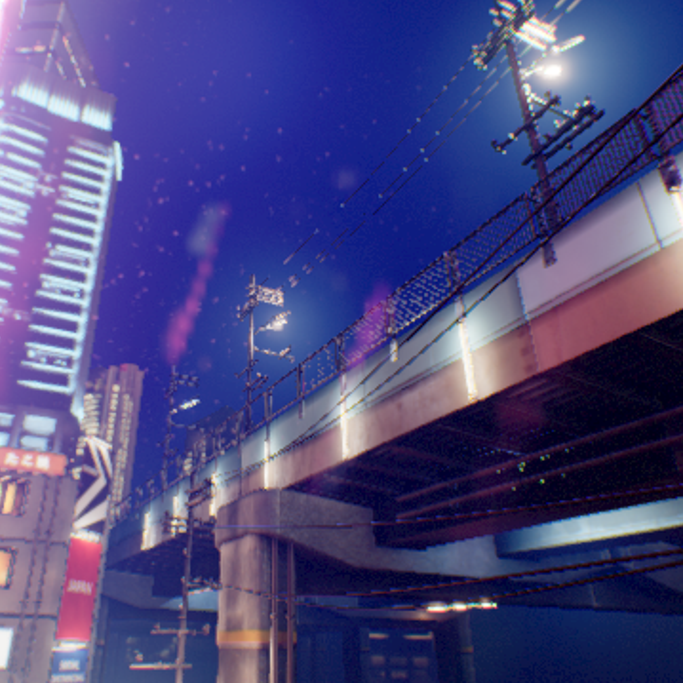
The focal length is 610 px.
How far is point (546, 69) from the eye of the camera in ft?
54.2

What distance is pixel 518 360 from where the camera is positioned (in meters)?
12.8

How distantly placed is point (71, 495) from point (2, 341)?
112 feet

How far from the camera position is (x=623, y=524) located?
20.0m

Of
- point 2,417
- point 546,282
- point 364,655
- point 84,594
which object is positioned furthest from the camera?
point 364,655

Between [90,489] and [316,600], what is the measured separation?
2434 centimetres

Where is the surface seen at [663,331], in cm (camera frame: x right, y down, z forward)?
(547, -18, 1143)

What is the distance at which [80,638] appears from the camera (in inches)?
1052

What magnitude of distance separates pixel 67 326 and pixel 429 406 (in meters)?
53.2

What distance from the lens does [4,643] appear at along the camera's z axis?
23491 millimetres

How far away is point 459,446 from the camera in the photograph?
17082mm

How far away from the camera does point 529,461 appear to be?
54.0ft

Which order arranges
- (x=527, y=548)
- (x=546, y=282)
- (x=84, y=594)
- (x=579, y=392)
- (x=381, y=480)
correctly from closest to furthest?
(x=546, y=282)
(x=579, y=392)
(x=381, y=480)
(x=527, y=548)
(x=84, y=594)

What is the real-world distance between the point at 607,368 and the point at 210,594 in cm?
3748

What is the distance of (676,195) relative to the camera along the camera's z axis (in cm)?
1057

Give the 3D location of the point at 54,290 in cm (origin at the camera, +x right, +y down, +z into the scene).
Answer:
(-2978, -530, 5931)

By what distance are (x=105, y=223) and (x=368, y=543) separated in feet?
185

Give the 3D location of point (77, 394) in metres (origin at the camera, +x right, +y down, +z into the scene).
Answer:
(-25.92, 5.19, 56.49)

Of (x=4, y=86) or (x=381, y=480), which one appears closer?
(x=381, y=480)

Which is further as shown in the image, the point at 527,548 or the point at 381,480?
the point at 527,548

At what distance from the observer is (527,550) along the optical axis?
911 inches

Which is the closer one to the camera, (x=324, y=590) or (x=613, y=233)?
(x=613, y=233)

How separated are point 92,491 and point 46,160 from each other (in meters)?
50.1
